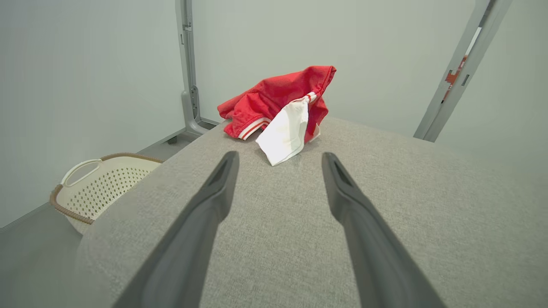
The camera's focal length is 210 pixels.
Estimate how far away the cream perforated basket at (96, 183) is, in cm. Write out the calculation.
True size ≈ 24.2 cm
Endpoints: (63, 214), (130, 153)
Size in the image = √((130 - 63)² + (214 - 153)²) = 91 px
Depth = focal length × true size / size in the image = 210 × 24.2 / 91 = 55.8 cm
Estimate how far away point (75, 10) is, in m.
0.478
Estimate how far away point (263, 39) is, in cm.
79.8
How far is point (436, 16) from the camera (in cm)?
59.1
